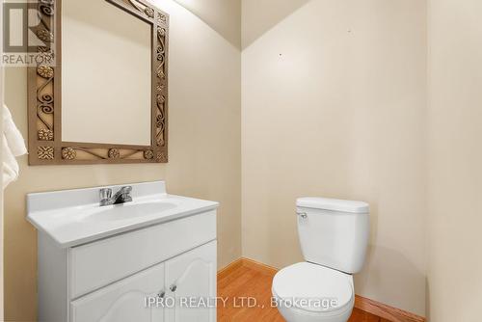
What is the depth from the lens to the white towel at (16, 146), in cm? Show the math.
Edge pixels: (4, 103), (4, 189)
Real size across the line of sight ≈ 26.4 cm
Size in the image = 189 − 103 = 86 px
Focal length ≈ 230 px
Depth = focal length × real size / size in the image = 230 × 26.4 / 86 = 70.6 cm
